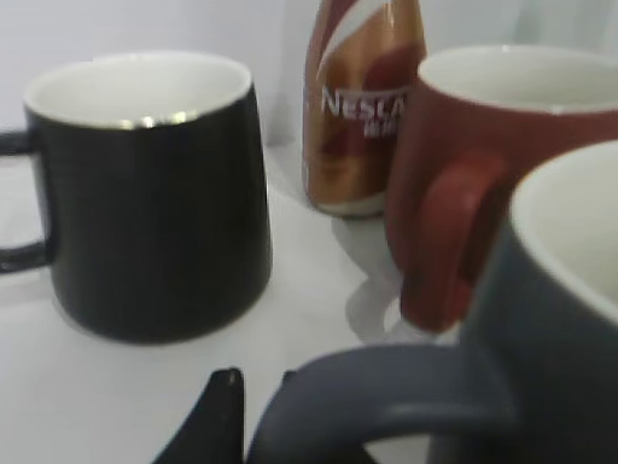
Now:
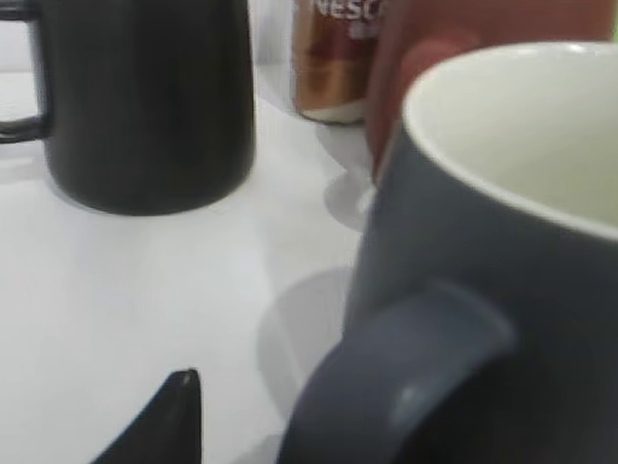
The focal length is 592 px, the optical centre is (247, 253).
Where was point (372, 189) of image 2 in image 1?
[396, 299]
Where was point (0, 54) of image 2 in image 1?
hidden
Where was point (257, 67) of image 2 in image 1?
[267, 149]
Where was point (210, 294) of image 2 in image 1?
hidden
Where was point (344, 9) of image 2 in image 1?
[357, 109]
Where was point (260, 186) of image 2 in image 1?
[278, 298]
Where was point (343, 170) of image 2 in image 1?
[364, 276]
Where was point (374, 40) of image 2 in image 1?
[391, 141]
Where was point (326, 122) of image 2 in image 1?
[342, 215]
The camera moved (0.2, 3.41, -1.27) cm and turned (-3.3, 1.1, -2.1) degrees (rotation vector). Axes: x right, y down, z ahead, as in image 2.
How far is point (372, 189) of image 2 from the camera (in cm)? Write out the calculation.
Same point in image 1: (396, 299)
Lens distortion: small
Without the rotation = (396, 299) rotated by (3.3, -1.1, 2.1) degrees = (382, 270)
Shift in y = 270 - 189 = 81 px
Pixels from centre = 270 - 253 = 17 px
Depth = (focal length * move down - pixels from centre * move ahead) / shift = (592 * 3.41 - 17 * (-1.27)) / 81 = (2018.72 - (-21.59)) / 81 = 2040.31 / 81 = 25.2 cm
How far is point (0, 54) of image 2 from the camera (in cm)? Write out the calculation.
Same point in image 1: hidden, so can't triangulate
Depth by eye: about 37.4 cm
